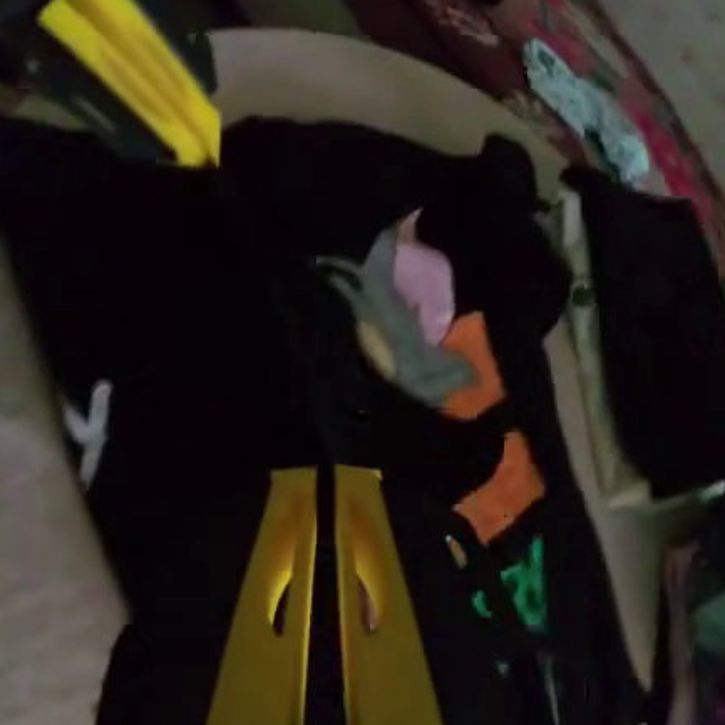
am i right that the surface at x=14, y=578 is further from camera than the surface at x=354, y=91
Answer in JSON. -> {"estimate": false}
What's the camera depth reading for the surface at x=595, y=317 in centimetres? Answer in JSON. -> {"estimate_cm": 51.3}
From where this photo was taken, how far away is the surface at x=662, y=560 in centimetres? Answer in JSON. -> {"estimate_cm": 50.7}
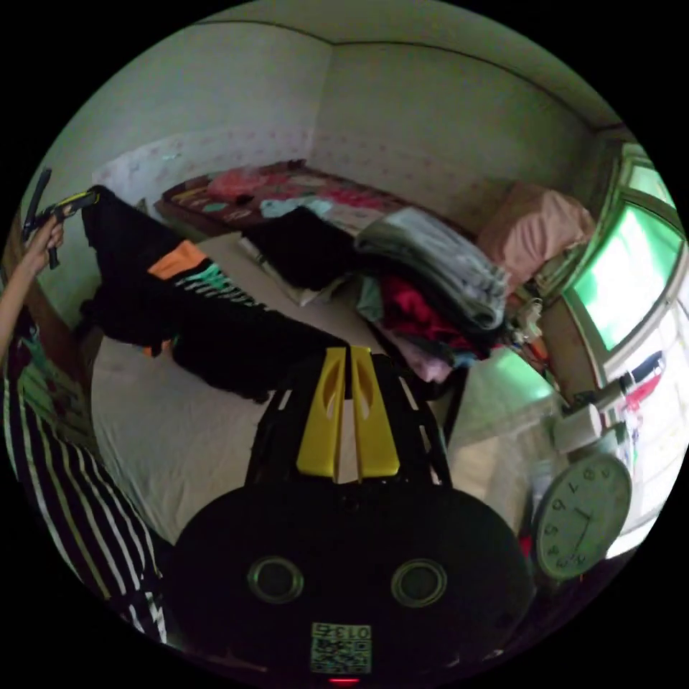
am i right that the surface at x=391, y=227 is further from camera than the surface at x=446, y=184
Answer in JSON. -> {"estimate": false}
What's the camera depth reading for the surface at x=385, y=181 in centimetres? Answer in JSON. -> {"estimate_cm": 183.8}
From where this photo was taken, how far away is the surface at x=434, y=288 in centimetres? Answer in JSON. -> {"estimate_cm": 38.7}
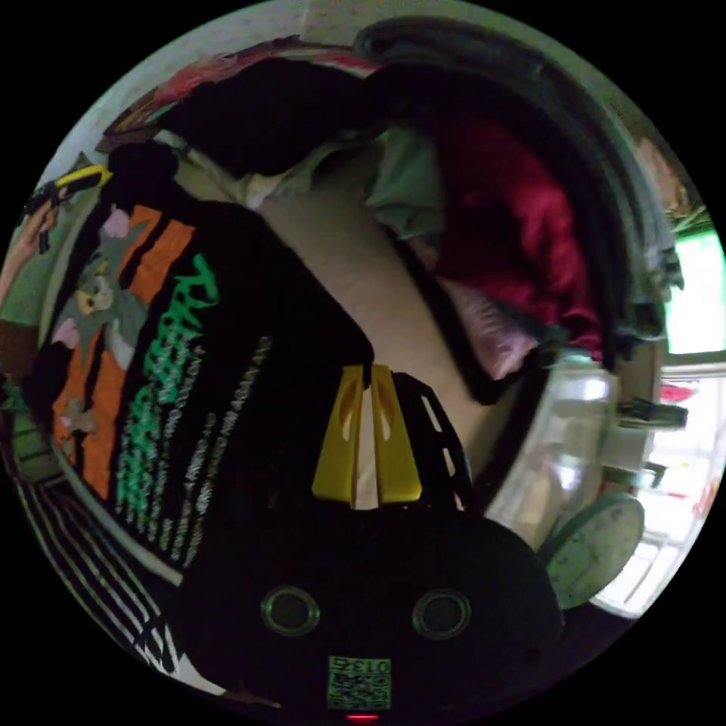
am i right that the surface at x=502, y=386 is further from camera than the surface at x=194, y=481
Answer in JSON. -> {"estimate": true}
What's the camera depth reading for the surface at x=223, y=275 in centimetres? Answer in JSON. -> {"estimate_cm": 20.5}
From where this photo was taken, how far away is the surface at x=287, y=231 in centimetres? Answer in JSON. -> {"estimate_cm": 22.4}
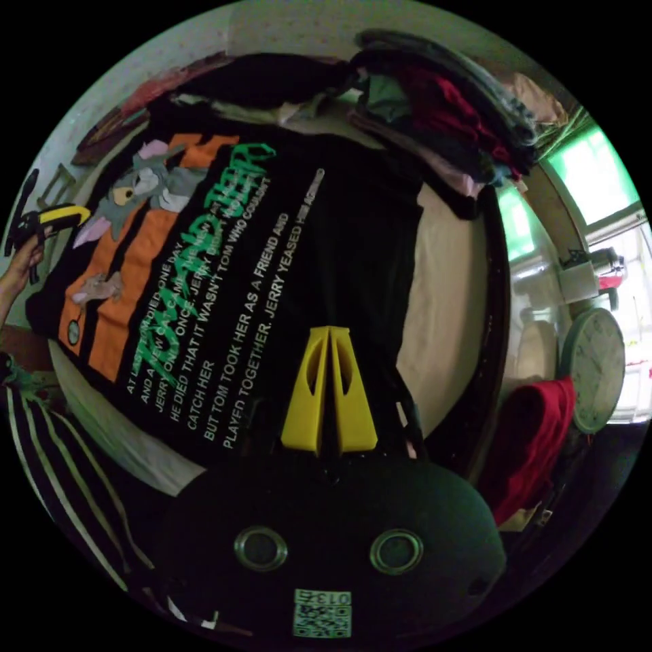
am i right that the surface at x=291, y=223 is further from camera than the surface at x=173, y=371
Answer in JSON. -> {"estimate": true}
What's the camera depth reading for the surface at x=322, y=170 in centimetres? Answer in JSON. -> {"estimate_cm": 23.6}
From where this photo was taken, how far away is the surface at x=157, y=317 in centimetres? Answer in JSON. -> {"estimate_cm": 17.7}
